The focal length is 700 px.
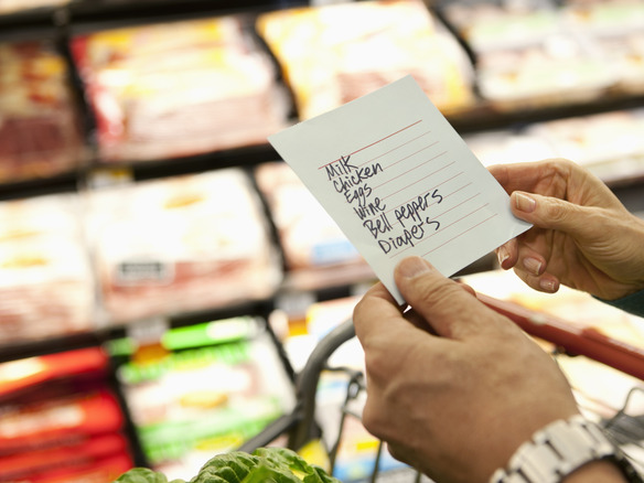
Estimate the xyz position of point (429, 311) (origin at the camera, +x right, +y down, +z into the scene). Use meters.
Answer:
(0.12, 0.08, 0.78)

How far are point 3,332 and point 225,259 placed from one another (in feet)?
2.12

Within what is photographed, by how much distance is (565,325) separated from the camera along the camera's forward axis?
1044 mm

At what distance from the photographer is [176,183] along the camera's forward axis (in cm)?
229

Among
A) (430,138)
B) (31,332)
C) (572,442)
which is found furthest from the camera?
(31,332)

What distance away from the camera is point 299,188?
2.27m

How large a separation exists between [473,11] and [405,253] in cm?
188

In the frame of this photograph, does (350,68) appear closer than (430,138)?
No

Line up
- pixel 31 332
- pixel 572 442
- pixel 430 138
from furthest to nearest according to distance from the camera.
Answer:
pixel 31 332, pixel 430 138, pixel 572 442

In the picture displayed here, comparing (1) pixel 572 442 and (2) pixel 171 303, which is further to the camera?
(2) pixel 171 303

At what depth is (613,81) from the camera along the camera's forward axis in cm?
218

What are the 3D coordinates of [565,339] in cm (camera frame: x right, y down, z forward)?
(36, 15, 103)

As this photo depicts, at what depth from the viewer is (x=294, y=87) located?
2193 millimetres

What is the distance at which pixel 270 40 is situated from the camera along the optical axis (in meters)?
2.32

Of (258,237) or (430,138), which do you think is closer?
(430,138)

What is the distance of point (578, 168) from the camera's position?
1075mm

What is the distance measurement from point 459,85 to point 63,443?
1633 millimetres

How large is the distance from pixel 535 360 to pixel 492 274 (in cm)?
168

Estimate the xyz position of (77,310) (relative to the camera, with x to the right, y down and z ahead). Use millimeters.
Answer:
(-705, 199, 2058)

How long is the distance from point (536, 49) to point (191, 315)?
56.6 inches

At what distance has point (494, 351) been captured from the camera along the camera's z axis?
27.6 inches

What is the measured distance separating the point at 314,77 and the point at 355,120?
4.43 ft

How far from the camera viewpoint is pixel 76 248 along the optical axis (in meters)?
2.12
